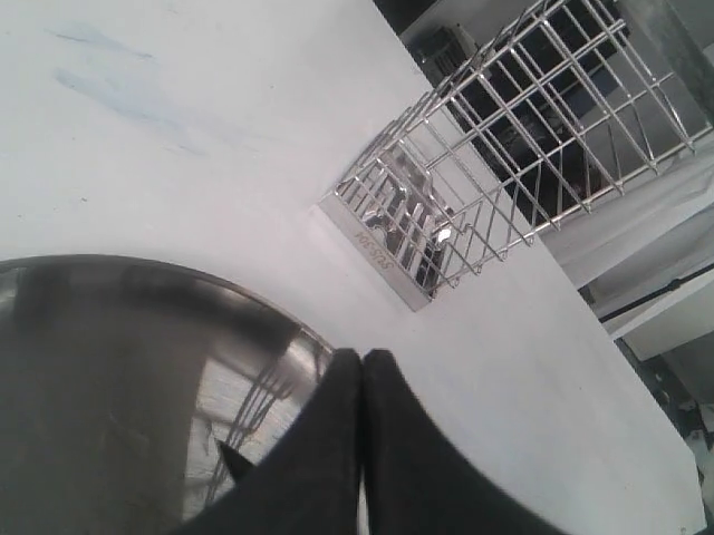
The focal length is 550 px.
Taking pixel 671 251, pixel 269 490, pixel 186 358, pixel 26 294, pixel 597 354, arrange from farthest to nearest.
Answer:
pixel 671 251 → pixel 597 354 → pixel 186 358 → pixel 26 294 → pixel 269 490

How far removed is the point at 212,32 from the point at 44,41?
5.40 inches

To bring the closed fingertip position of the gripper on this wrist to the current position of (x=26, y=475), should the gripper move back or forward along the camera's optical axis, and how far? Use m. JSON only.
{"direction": "forward", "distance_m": 0.035}

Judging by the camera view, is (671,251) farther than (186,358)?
Yes

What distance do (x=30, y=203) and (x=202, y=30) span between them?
206mm

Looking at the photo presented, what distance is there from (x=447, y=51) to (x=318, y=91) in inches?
88.68

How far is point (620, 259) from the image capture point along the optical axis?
2.014m

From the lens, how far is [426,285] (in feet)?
1.205

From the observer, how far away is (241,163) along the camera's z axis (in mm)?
308

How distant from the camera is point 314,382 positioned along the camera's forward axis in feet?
0.816

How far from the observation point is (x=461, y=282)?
0.444 meters

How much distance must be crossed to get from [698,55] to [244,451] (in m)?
0.256

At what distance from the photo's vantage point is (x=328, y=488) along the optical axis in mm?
68

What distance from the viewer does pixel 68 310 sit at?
0.594 ft

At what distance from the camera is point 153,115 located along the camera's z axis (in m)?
0.275

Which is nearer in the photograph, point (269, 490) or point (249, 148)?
point (269, 490)

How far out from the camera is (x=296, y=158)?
358mm

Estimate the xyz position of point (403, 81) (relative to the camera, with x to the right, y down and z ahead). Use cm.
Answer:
(5.6, -18.8, 64.5)

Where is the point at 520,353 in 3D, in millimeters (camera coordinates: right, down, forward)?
(135, 91, 452)

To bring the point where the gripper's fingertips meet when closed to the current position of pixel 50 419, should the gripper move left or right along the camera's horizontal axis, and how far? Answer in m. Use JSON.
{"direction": "left", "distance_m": 0.093}

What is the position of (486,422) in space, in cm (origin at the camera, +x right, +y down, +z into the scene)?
(8.3, 11.5, 35.1)

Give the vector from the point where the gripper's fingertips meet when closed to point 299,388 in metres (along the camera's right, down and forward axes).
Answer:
(-0.026, 0.032, 0.122)

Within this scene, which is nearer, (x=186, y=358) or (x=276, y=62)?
(x=186, y=358)

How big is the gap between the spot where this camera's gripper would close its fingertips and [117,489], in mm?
101

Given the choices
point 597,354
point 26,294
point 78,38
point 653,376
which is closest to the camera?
point 26,294

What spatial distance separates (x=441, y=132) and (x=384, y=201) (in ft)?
0.879

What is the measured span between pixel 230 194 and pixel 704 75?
0.229 meters
